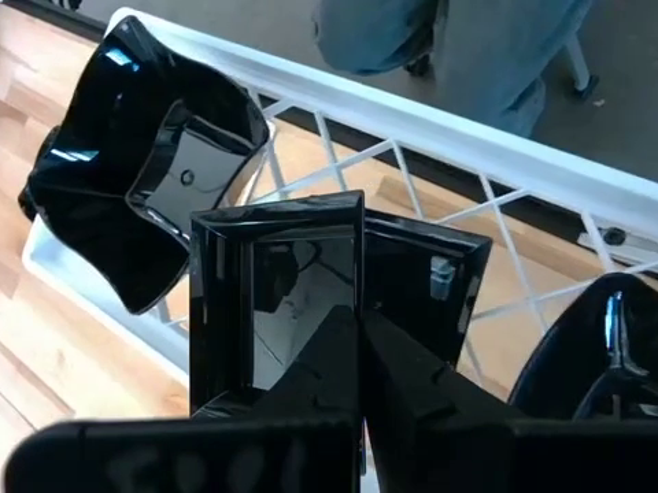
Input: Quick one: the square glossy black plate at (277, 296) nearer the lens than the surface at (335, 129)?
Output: Yes.
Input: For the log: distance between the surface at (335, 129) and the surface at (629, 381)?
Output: Around 25.5 centimetres, point to point.
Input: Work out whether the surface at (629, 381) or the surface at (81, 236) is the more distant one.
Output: My answer is the surface at (81, 236).
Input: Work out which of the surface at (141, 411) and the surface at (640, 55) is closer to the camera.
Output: The surface at (141, 411) is closer to the camera.
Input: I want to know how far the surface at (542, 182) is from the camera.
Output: 14.1 centimetres, roughly.
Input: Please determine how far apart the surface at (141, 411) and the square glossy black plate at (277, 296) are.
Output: ~31.4 centimetres
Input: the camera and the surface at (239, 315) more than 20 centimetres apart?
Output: No.
